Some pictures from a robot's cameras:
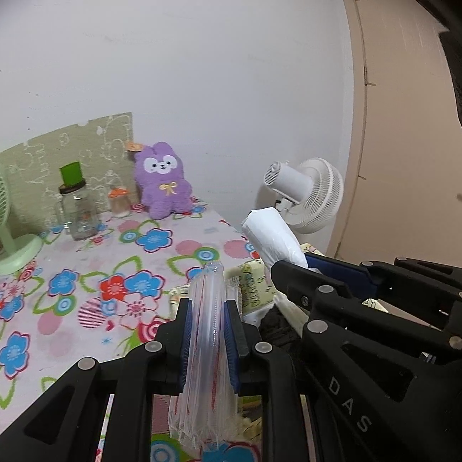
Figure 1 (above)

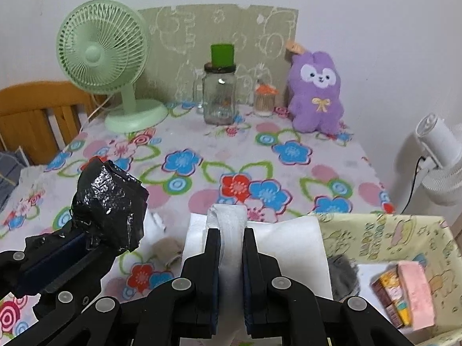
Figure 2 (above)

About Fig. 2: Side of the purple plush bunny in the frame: right.
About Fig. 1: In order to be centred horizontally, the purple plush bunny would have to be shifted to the right.
